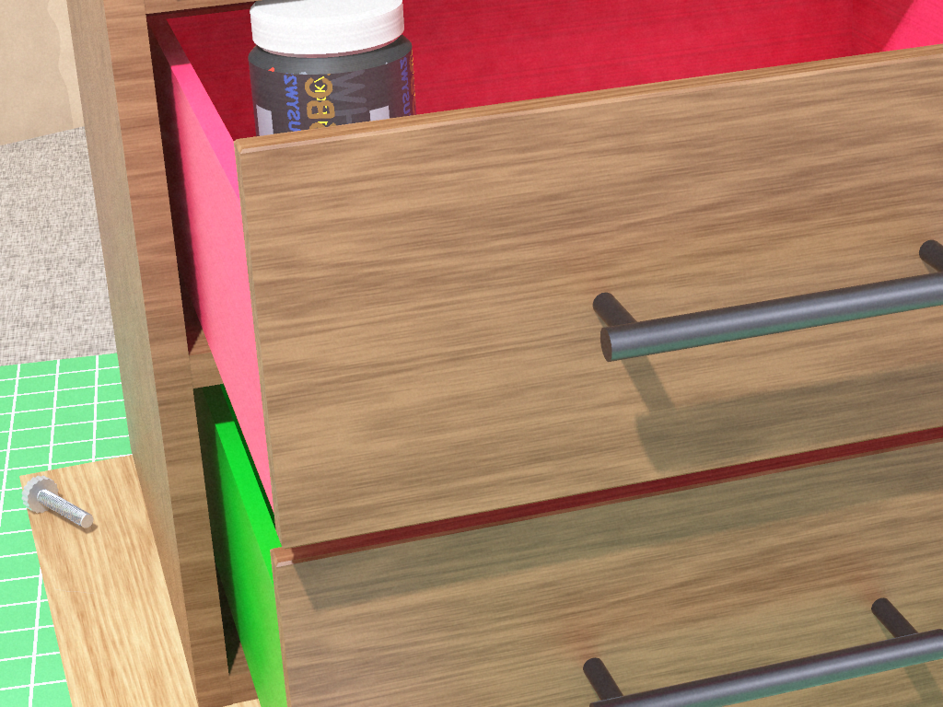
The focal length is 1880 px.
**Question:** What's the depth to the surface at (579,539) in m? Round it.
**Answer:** 0.67

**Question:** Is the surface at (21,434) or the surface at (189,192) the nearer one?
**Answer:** surface at (189,192)

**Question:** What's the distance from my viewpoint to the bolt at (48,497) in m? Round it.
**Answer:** 0.98

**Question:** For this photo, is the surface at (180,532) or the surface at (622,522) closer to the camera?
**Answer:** surface at (622,522)

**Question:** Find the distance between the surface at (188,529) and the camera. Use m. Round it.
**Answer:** 0.79

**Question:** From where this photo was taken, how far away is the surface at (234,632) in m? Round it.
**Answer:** 0.85

